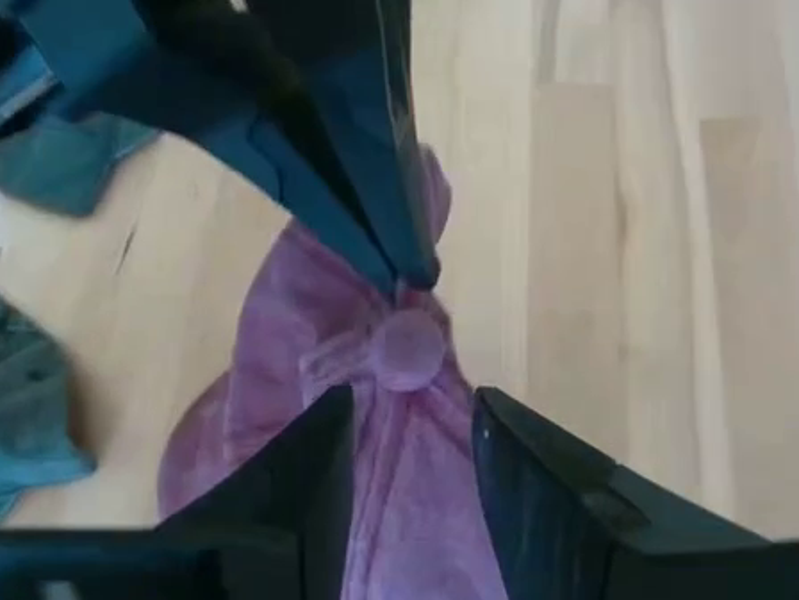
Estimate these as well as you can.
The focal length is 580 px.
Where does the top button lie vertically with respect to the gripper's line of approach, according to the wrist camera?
up by 5mm
